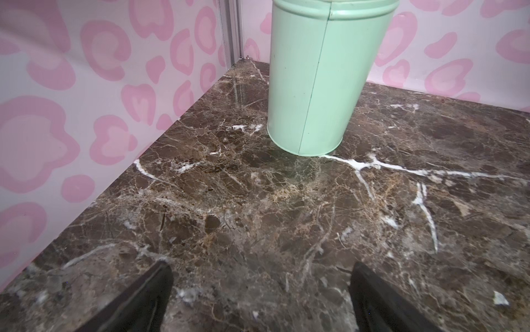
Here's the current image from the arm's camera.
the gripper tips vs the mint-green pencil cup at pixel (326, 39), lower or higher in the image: lower
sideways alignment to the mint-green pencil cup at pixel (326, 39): right by 5.0 cm
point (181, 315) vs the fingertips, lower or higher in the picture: lower
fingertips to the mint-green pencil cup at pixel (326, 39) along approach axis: 9.9 cm
